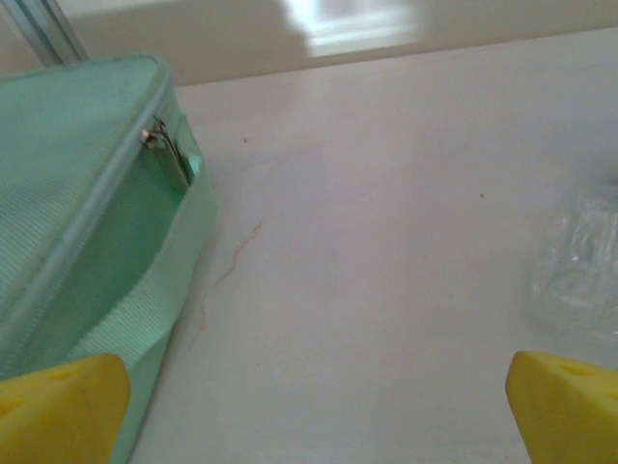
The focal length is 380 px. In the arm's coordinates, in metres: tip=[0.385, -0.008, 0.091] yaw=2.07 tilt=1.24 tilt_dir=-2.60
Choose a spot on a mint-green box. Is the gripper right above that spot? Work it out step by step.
Mint-green box: pixel (77, 222)
Going straight down, the gripper lands at: (343, 461)
Offset right in the image: about -0.085 m
Offset up in the image: about 0.058 m
Image right, in the arm's axes = (cos(yaw), sin(yaw)) = (cos(2.07), sin(2.07)) = (-0.479, 0.878)
Image up, in the arm's axes = (-sin(yaw), cos(yaw)) = (-0.878, -0.479)
Move = offset right * image right + offset up * image up = -0.085 * (-0.479, 0.878) + 0.058 * (-0.878, -0.479) = (-0.010, -0.102) m
New position = tip + move = (0.385, -0.008) + (-0.010, -0.102) = (0.375, -0.110) m
Distance to move = sqrt((-0.010)^2 + (-0.102)^2) = 0.102 m
Lined up (within 0.02 m)? 0.102 >= 0.02, so no
